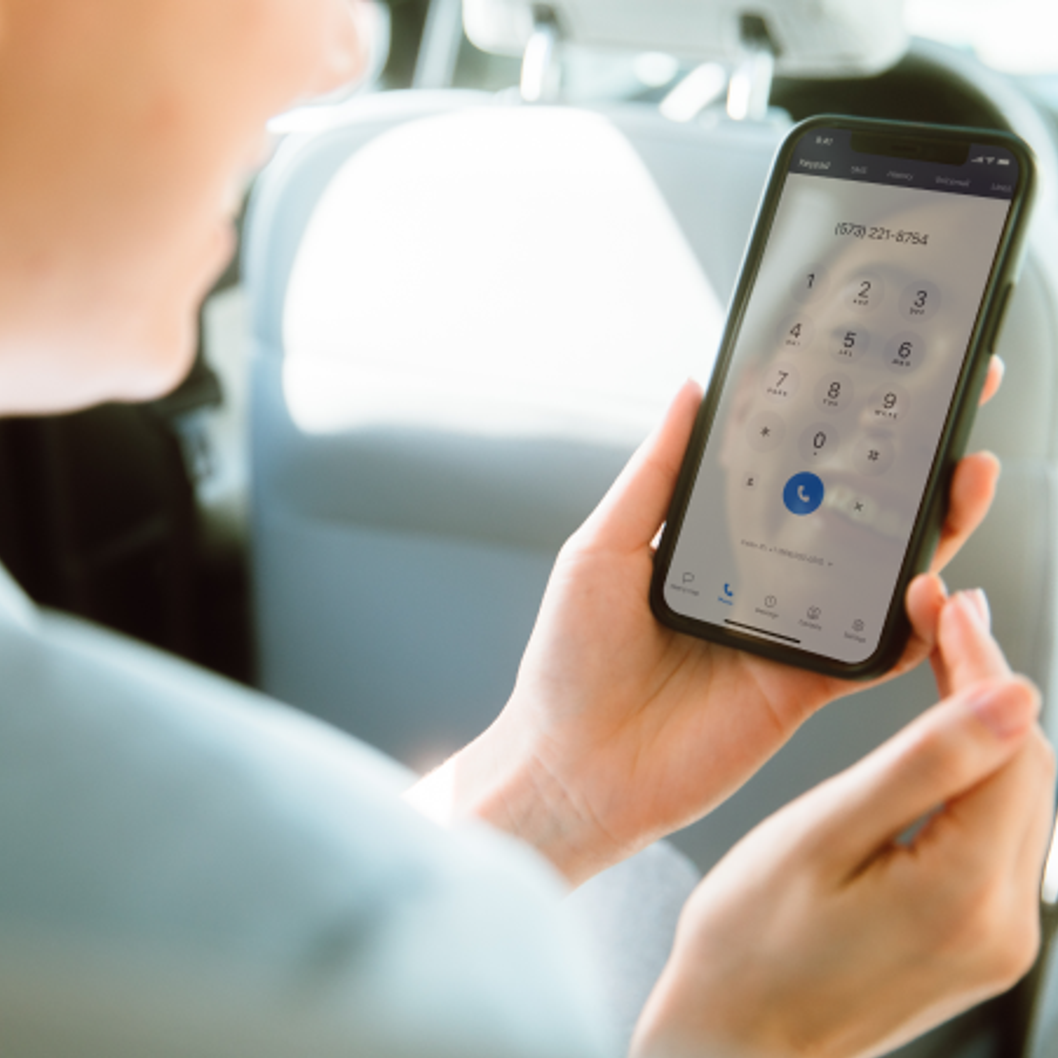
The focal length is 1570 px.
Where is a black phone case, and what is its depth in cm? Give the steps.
Pixel: (951, 425)
Opposite edges: (768, 655), (960, 130)
Apparent span = sqrt((960 - 768)^2 + (655 - 130)^2) = 559 px
Real span ≈ 14.5 cm
Distance = focal length * real span / apparent span = 1570 * 14.5 / 559 = 40.7 cm
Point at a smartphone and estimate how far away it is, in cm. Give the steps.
Pixel: (843, 390)
Opposite edges: (758, 653), (932, 127)
Apparent span = sqrt((932 - 758)^2 + (653 - 127)^2) = 554 px
Real span ≈ 14.8 cm
Distance = focal length * real span / apparent span = 1570 * 14.8 / 554 = 41.9 cm
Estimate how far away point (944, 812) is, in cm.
37.3
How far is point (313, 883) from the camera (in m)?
0.23
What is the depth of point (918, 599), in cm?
41.0
